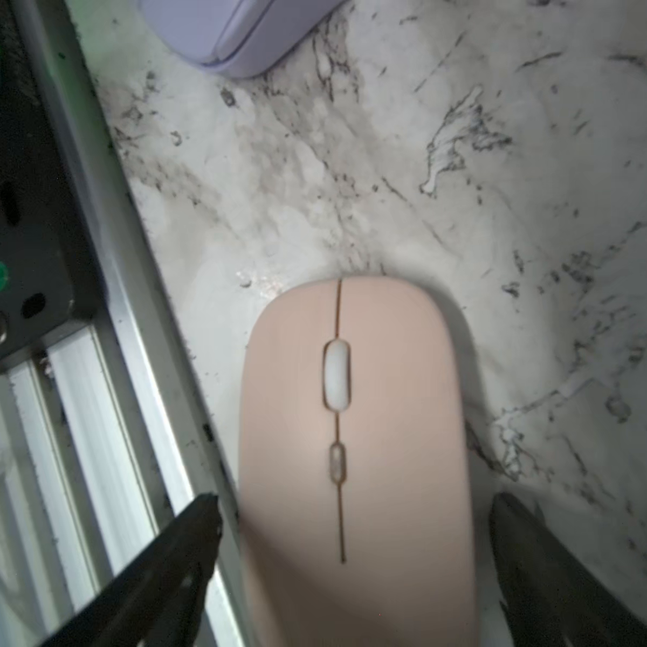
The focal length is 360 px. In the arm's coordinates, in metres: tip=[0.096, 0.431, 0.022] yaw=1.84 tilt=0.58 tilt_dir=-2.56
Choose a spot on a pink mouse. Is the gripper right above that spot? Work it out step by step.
Pink mouse: pixel (356, 426)
Going straight down, the gripper lands at: (362, 526)
Gap right in the picture ≈ 0.000 m
Gap up in the picture ≈ 0.026 m
Picture right, in the arm's axes = (cos(yaw), sin(yaw)) = (cos(1.84), sin(1.84)) = (-0.266, 0.964)
Picture up, in the arm's axes = (-sin(yaw), cos(yaw)) = (-0.964, -0.266)
Move = gap right · picture right + gap up · picture up = 0.000 · (-0.266, 0.964) + 0.026 · (-0.964, -0.266) = (-0.025, -0.007) m
Goal = tip + move = (0.096, 0.431) + (-0.025, -0.007) = (0.071, 0.424) m
Length of the move = √((-0.025)² + (-0.007)²) = 0.026 m
Lined up (within 0.02 m)? 0.026 ≥ 0.02, so no
